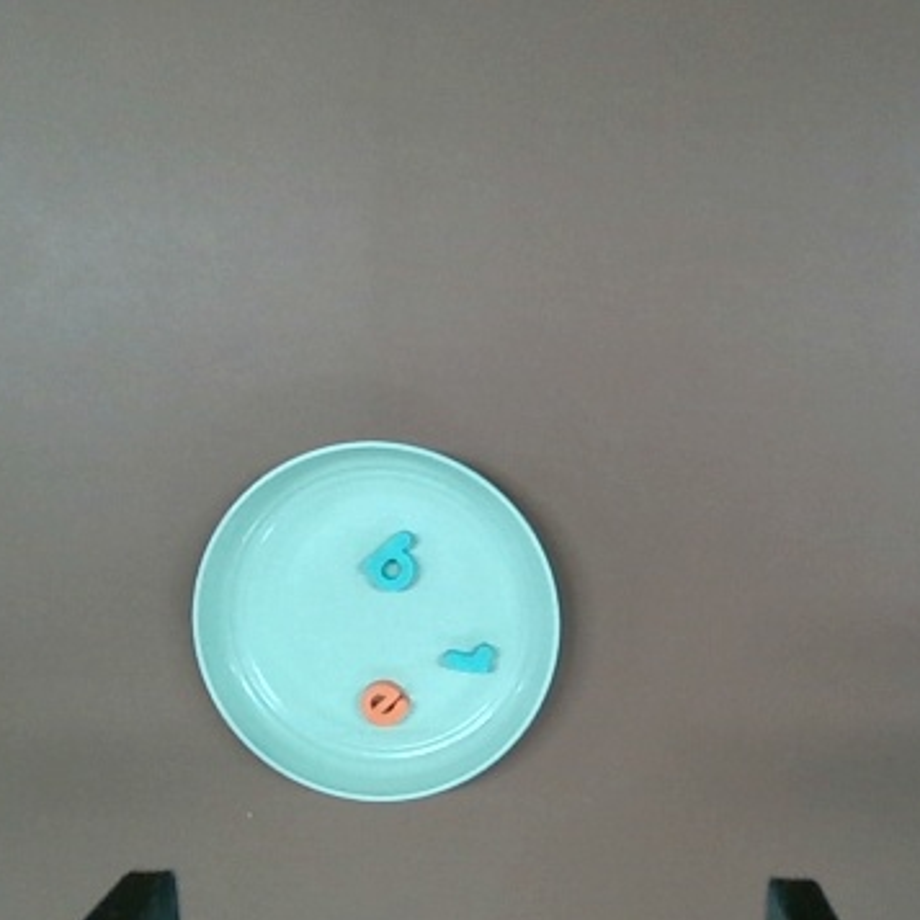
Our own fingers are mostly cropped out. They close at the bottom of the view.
Give the distance from the end effector fingertips to the green plate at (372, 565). No need to be exact.
0.40 m.
